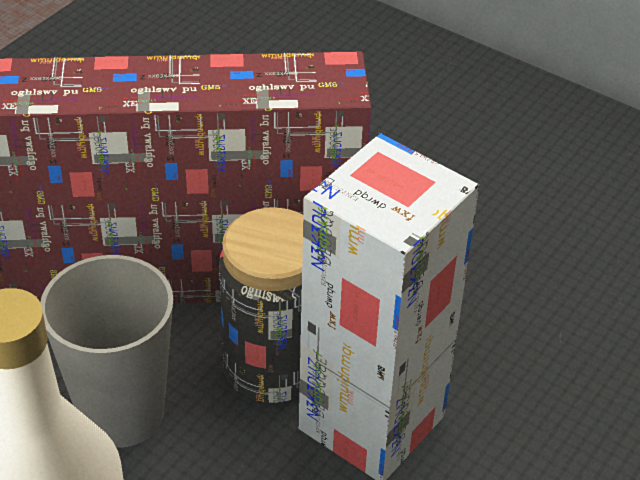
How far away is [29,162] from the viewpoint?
84.5cm

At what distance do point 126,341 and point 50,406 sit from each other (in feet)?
0.990

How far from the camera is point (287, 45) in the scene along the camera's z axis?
1174 mm

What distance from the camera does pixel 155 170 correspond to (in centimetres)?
85.7

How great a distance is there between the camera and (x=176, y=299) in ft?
3.104

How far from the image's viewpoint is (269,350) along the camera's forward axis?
2.764 ft

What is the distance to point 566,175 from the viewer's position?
1.059 m

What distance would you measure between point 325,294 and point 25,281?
0.870 feet

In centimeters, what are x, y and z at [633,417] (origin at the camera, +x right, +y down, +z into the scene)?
(21.3, 12.1, 88.7)

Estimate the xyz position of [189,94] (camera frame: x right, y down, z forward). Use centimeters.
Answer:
(-8.3, -9.3, 83.5)

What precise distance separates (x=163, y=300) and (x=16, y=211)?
131 millimetres

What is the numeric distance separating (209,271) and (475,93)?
0.331 meters

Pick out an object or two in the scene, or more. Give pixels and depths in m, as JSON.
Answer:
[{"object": "box", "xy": [381, 302], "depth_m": 0.731}]

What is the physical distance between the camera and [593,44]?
1141 mm

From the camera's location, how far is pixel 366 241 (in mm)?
708

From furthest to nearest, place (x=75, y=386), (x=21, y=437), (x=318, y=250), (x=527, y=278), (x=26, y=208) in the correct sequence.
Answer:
(x=527, y=278), (x=26, y=208), (x=75, y=386), (x=318, y=250), (x=21, y=437)

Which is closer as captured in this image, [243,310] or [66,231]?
[243,310]

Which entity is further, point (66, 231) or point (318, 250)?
point (66, 231)
